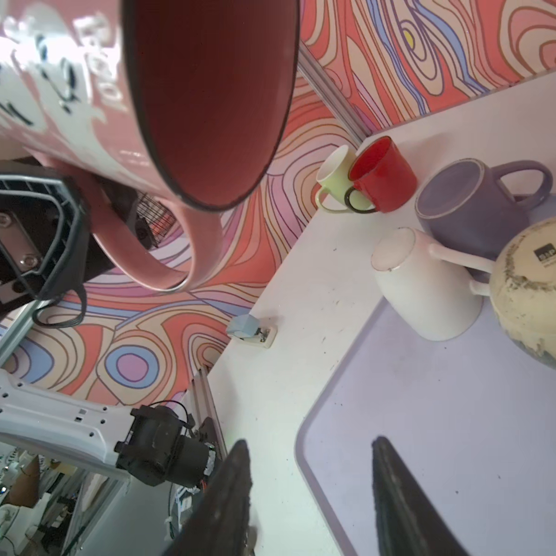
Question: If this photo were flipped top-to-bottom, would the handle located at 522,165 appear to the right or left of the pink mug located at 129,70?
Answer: Right

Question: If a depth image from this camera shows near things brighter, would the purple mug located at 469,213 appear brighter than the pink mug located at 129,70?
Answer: No

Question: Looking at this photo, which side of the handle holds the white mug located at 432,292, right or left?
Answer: Left

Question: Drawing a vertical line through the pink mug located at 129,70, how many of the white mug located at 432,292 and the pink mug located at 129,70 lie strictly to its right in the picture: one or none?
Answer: One

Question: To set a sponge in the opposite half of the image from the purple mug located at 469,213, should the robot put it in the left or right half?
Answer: Left

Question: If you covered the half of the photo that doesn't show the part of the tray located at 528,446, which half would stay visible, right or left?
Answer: Right

